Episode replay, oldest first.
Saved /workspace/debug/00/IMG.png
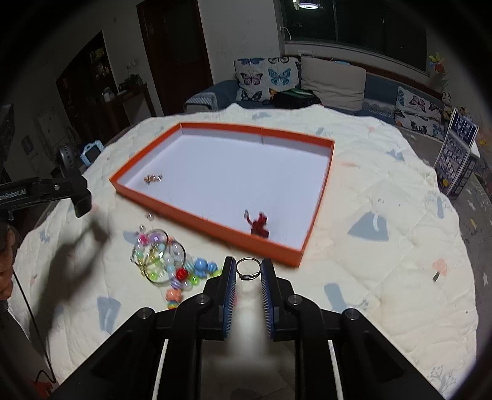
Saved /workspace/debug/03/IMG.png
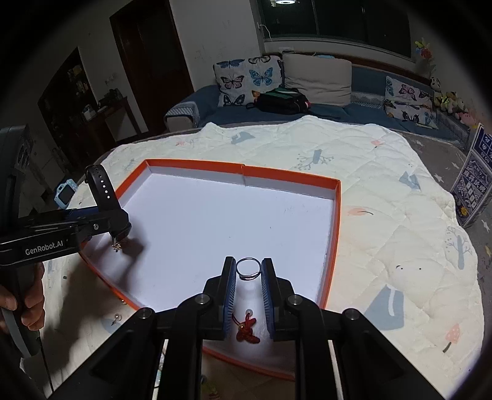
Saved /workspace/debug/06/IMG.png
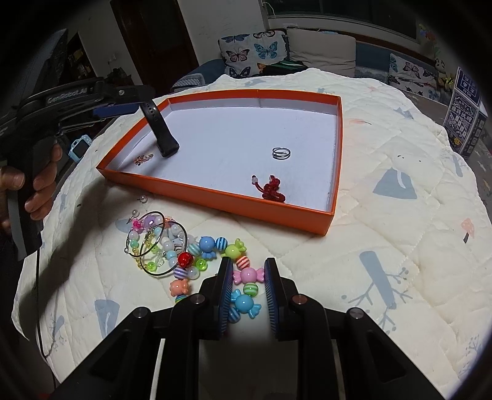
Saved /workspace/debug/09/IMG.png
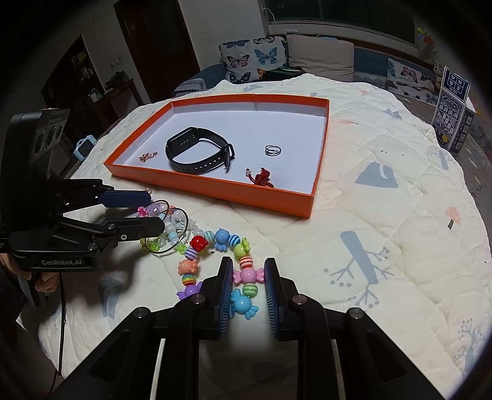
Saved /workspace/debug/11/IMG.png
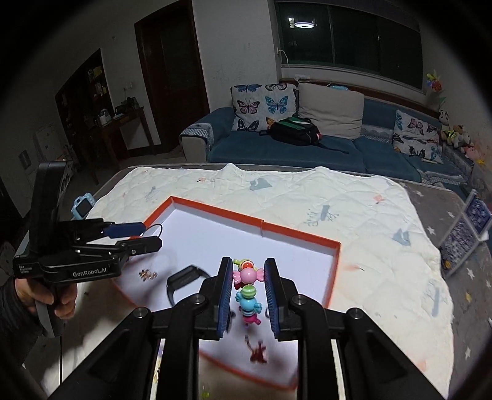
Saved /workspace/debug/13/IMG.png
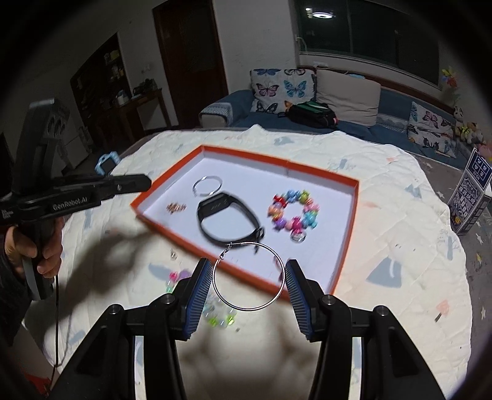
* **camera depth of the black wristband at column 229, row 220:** 253 millimetres
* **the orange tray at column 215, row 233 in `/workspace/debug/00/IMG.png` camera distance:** 175 millimetres
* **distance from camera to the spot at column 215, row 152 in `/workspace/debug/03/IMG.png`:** 312 millimetres
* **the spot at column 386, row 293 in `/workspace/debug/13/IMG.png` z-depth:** 147 millimetres
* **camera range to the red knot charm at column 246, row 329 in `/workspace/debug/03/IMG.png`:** 130 millimetres
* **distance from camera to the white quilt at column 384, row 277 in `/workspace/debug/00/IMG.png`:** 129 millimetres
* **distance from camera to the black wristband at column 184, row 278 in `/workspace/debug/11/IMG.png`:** 226 millimetres
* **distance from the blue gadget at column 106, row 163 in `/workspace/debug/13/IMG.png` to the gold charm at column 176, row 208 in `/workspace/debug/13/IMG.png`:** 368 millimetres
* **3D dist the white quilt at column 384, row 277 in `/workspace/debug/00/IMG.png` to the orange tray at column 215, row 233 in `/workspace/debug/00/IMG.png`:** 164 millimetres
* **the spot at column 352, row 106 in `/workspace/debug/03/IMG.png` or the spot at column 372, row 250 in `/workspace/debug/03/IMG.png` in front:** The spot at column 372, row 250 in `/workspace/debug/03/IMG.png`
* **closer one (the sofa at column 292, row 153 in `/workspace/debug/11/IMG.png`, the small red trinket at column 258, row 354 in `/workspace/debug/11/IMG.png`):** The small red trinket
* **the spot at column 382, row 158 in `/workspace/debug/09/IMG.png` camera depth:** 164 millimetres
